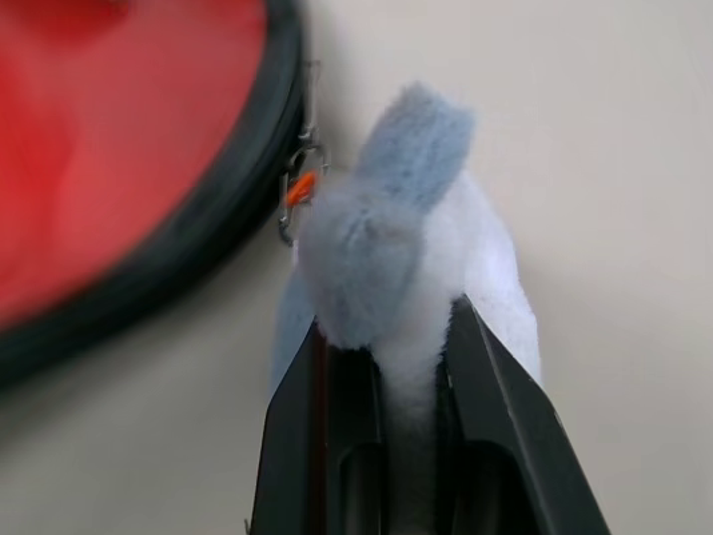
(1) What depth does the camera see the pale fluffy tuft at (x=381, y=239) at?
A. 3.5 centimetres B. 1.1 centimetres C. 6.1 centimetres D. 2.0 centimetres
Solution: C
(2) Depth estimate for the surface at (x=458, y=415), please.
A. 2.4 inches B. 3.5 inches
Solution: A
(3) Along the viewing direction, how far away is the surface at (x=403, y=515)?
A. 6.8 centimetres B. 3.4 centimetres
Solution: A
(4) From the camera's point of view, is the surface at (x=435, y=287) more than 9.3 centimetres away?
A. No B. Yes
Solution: A
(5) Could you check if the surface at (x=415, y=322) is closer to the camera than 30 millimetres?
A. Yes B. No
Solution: B
